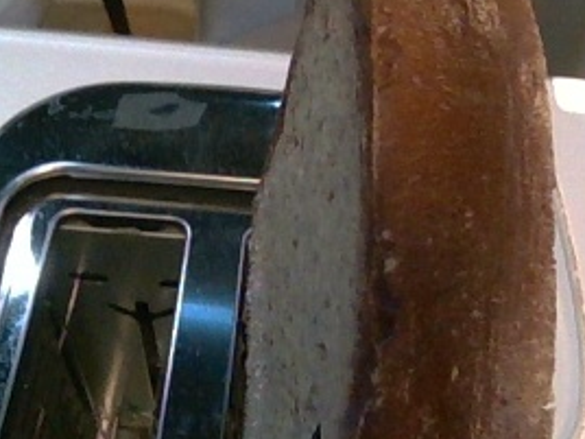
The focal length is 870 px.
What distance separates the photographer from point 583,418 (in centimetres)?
41.8

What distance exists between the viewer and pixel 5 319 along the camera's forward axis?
0.224 m

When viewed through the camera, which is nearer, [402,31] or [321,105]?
[402,31]

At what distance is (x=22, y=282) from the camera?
231 mm

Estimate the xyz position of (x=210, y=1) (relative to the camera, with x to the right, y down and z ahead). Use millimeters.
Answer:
(-86, -231, 930)

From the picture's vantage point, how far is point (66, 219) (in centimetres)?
24.2

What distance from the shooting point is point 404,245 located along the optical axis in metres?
0.071

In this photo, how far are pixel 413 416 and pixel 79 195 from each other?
0.624 feet

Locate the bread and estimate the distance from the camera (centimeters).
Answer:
(411, 302), 6.9 centimeters

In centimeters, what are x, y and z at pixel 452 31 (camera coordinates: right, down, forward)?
(1.5, -1.7, 8.0)

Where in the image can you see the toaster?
(31, 433)

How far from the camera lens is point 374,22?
80 mm

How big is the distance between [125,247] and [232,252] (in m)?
0.035

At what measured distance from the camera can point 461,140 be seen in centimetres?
7.5

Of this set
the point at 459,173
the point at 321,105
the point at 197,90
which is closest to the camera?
the point at 459,173

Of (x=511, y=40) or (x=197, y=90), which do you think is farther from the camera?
(x=197, y=90)

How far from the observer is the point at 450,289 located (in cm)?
7.0
